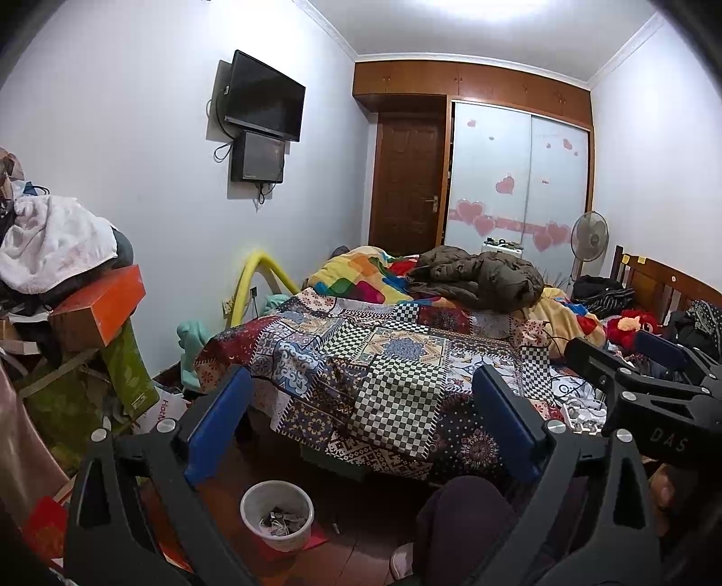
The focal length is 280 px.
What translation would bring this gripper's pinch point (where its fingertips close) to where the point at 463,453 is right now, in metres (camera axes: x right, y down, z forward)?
(0.233, 0.338, 0.391)

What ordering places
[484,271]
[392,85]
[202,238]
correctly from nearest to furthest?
1. [484,271]
2. [202,238]
3. [392,85]

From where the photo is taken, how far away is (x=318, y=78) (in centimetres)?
179.2

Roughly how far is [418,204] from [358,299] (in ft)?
7.76

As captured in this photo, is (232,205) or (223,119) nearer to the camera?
(223,119)

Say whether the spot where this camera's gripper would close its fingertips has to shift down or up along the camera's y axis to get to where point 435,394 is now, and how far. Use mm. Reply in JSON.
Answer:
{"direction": "down", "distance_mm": 213}

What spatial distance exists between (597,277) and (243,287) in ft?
7.22

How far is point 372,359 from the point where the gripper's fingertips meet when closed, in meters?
0.62

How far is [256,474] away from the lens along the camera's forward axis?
2.483 feet

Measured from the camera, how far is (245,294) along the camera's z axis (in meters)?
1.51

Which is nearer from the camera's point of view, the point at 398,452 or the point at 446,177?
the point at 398,452

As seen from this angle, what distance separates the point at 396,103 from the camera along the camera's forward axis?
101.36 inches

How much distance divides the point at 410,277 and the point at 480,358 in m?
0.57

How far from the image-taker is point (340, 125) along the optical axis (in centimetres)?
235.6

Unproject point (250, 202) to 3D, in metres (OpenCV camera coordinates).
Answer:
(-0.668, -0.533, 1.517)

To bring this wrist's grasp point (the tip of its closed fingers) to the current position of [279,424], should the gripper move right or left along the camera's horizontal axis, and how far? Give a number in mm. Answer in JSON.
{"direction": "left", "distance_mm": 196}

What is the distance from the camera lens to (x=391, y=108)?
108.20 inches

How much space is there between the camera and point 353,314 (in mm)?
1132

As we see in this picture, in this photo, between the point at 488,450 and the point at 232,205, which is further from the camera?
the point at 232,205

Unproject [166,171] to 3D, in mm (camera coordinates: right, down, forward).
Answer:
(-863, -527, 916)

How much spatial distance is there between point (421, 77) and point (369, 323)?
261.3 centimetres

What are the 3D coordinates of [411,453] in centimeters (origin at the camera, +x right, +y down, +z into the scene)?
(11.4, 37.2, 54.5)

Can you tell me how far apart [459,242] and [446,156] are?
0.85 metres

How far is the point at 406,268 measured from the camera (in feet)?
4.64

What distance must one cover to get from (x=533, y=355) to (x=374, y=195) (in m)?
2.92

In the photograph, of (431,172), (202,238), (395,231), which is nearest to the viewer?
(202,238)

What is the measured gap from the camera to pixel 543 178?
2082 mm
